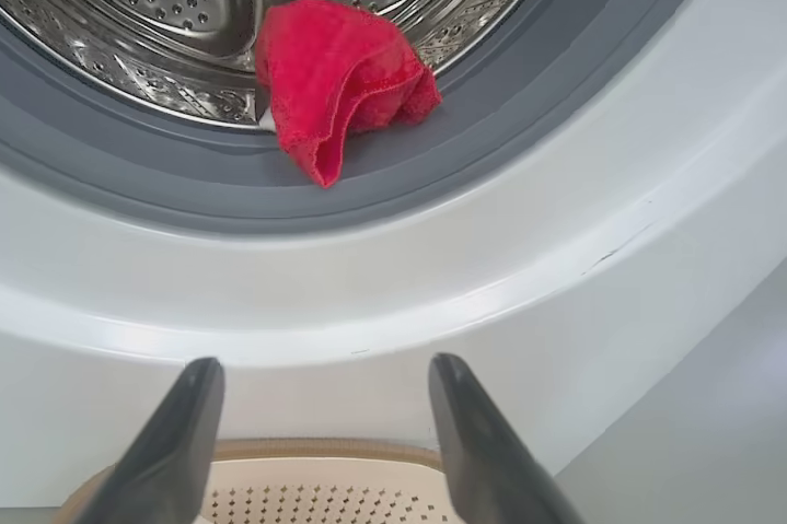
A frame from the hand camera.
**Question:** how wide would u say the red cloth at (351,84) is
I need it in mm. Number only.
**Answer:** 67

**Question:** What distance is the red cloth at (351,84) from the camera at? I need it in mm. Number only.
**Answer:** 223

**Question:** What is the distance between the camera and the basket at (332,505)? I need it in mm. Number only.
**Answer:** 384

